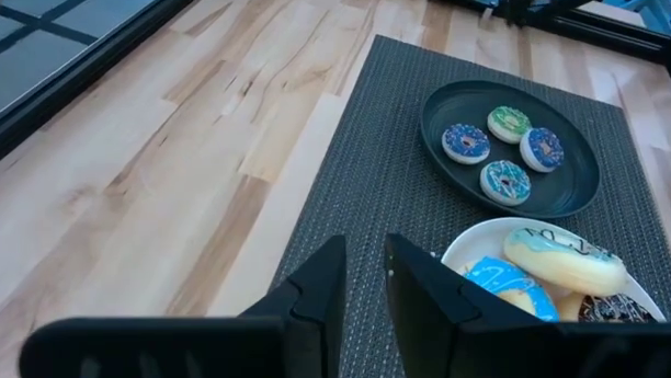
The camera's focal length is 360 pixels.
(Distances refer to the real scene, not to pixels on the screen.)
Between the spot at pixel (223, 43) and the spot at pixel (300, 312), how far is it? 459 millimeters
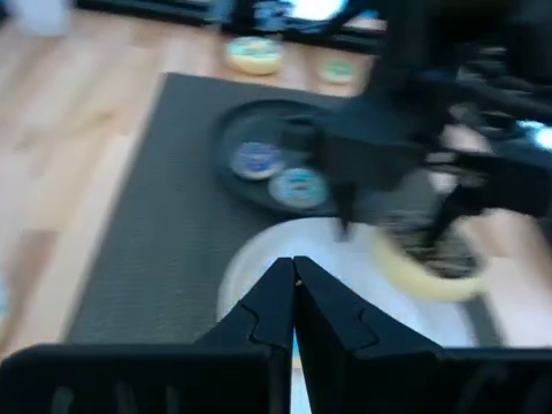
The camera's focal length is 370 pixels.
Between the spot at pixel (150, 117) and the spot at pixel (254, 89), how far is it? 166 millimeters
